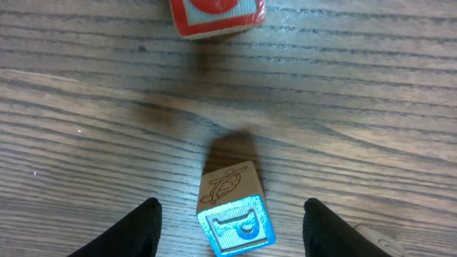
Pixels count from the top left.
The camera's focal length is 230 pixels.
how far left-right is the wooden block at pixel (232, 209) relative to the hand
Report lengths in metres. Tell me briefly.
Something like 0.002 m to the right.
